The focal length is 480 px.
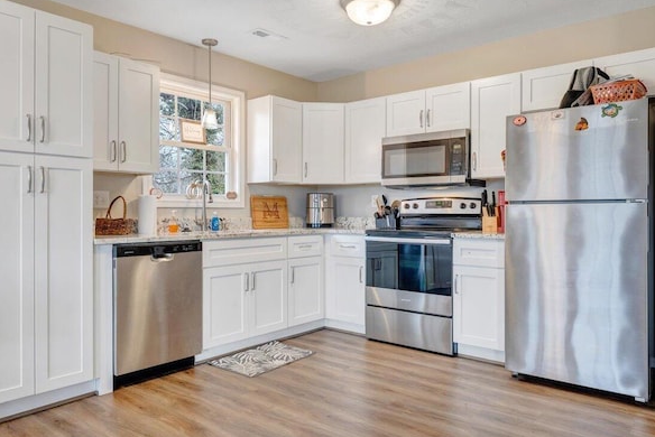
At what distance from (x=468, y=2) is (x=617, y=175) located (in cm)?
150

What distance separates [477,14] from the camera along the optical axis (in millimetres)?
3442

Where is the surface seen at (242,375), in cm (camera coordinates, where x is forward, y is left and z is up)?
(313, 56, -103)

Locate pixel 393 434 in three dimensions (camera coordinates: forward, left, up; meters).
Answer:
(2.32, -0.32, -1.04)

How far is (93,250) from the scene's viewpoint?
2766 millimetres

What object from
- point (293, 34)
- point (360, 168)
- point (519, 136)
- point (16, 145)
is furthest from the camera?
point (360, 168)

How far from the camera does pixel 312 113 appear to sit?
15.1 feet

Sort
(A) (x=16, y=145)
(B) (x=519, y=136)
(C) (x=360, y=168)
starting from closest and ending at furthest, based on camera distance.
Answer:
(A) (x=16, y=145) < (B) (x=519, y=136) < (C) (x=360, y=168)

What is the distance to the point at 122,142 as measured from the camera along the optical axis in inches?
128

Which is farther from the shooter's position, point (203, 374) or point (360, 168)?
point (360, 168)

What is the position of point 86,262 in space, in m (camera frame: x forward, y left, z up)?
(2.72, 1.38, -0.25)

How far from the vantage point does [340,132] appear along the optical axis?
4626mm

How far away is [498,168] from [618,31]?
127cm

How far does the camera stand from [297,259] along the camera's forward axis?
13.4 ft

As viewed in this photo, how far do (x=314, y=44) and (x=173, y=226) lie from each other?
192 centimetres

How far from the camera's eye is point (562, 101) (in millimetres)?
3165

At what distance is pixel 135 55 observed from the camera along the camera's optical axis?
3.64 m

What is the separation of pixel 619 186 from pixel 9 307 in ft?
11.0

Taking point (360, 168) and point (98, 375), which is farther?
point (360, 168)

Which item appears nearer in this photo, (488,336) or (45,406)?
(45,406)

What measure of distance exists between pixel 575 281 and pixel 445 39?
2217mm

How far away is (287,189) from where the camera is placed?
15.8 feet

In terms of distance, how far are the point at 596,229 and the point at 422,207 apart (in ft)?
5.33
